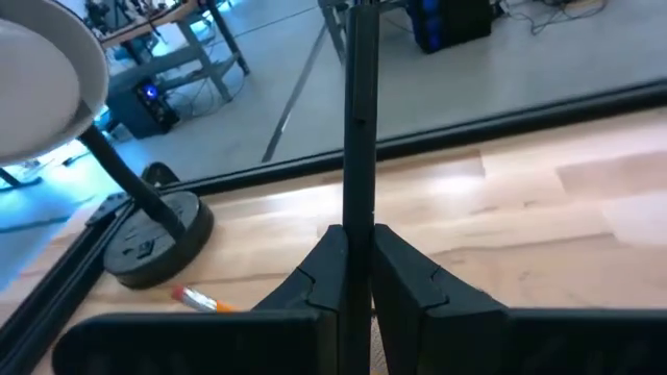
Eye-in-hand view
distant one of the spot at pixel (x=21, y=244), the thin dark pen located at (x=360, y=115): spot at pixel (x=21, y=244)
